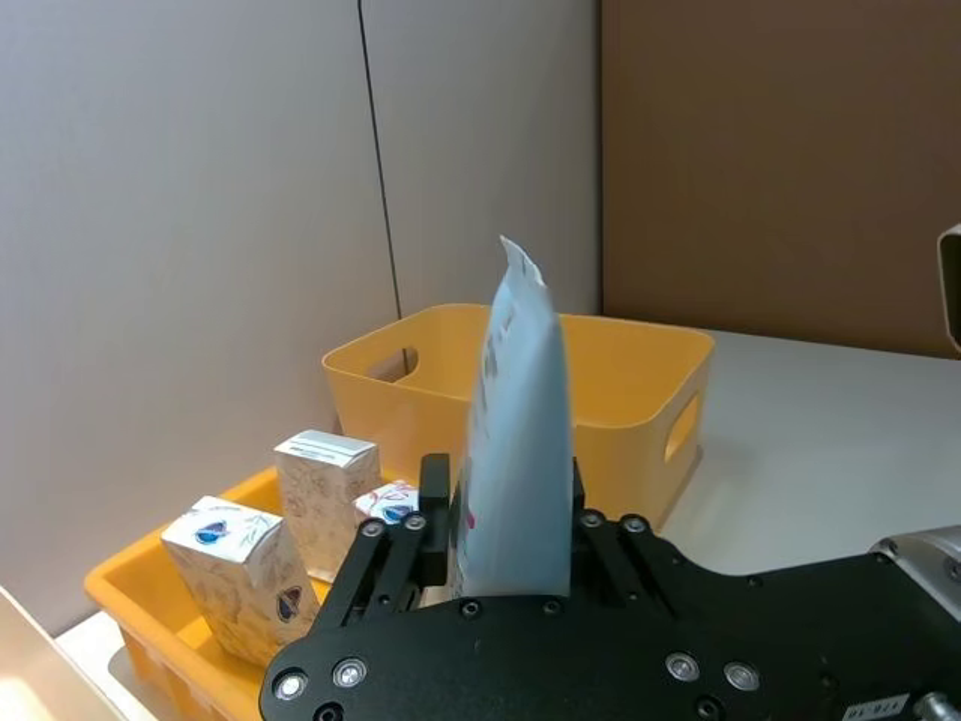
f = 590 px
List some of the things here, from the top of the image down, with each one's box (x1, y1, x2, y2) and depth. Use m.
1. brown cardboard box: [601, 0, 961, 356], 0.756 m
2. white packet: [455, 236, 572, 596], 0.115 m
3. yellow plastic bin: [323, 305, 713, 527], 0.561 m
4. small patterned box: [275, 430, 381, 581], 0.378 m
5. small patterned box: [354, 481, 419, 524], 0.324 m
6. small patterned box: [162, 497, 320, 665], 0.293 m

